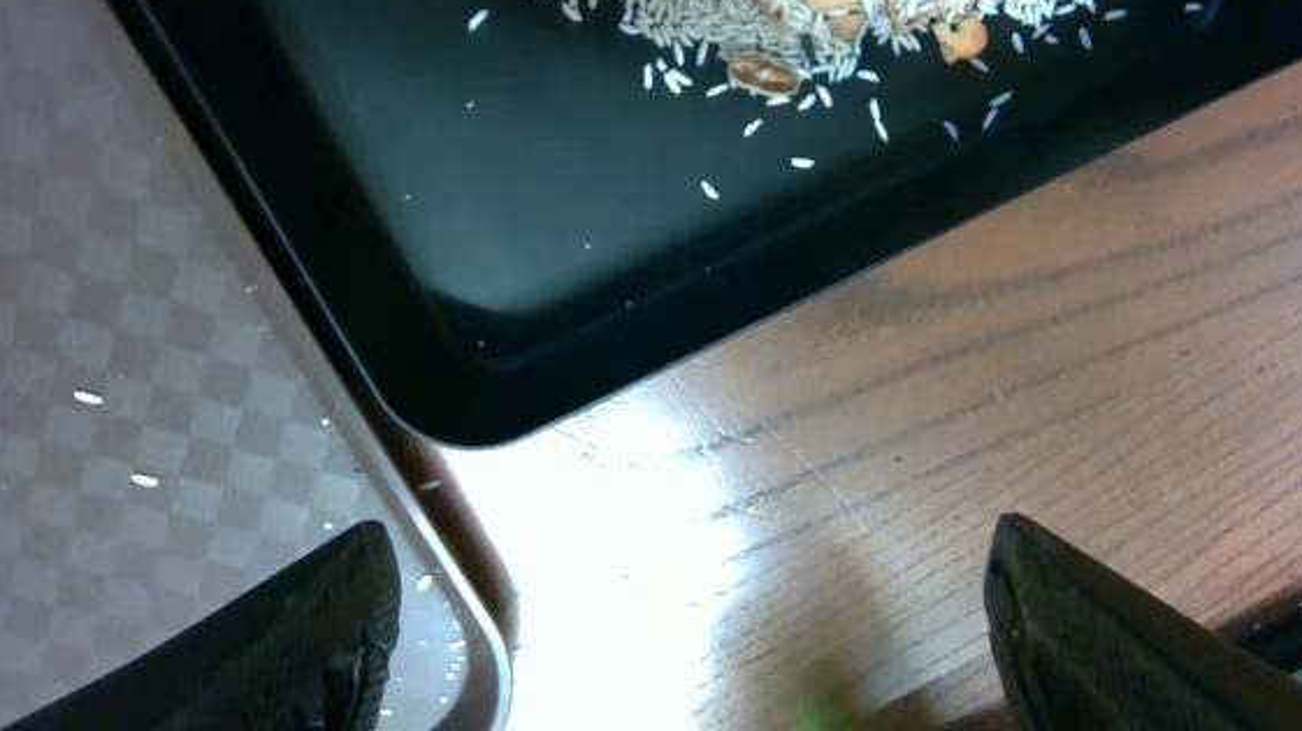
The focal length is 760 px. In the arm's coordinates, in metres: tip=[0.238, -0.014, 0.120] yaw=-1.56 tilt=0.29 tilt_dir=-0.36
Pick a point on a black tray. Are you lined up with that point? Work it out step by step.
Black tray: at (511, 258)
Spot straight below the gripper: (638, 387)
Error right in the image ≈ -0.034 m
Error up in the image ≈ 0.029 m
Image right, in the arm's axes = (cos(yaw), sin(yaw)) = (cos(-1.56), sin(-1.56)) = (0.011, -1.000)
Image up, in the arm's axes = (-sin(yaw), cos(yaw)) = (1.000, 0.011)
Move = error right · image right + error up · image up = -0.034 · (0.011, -1.000) + 0.029 · (1.000, 0.011) = (0.029, 0.034) m
Target = tip + move = (0.238, -0.014) + (0.029, 0.034) = (0.267, 0.020) m
Distance to move = √(0.029² + 0.034²) = 0.045 m
Lined up (within 0.02 m)? 0.045 ≥ 0.02, so no
